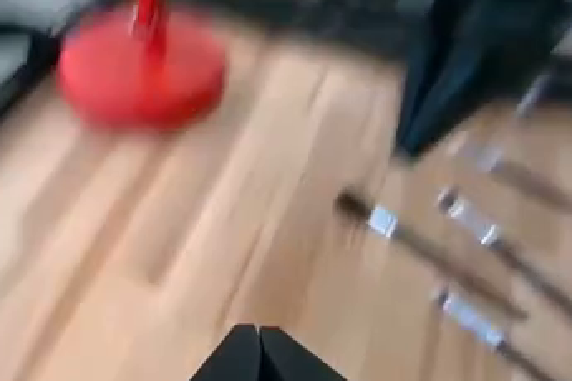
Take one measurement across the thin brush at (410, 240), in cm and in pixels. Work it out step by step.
Real size ≈ 14.0 cm
Opposite edges: (339, 197), (513, 303)
Apparent size = √((513 - 339)² + (303 - 197)²) = 204 px
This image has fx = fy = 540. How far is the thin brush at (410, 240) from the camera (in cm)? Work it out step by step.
Depth = focal length × real size / apparent size = 540 × 14.0 / 204 = 37.1 cm
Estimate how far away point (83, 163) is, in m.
0.419
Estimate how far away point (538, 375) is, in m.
0.327
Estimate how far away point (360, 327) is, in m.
0.341
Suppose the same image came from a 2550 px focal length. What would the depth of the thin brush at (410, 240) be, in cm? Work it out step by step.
Depth = focal length × real size / apparent size = 2550 × 14.0 / 204 = 175.0 cm
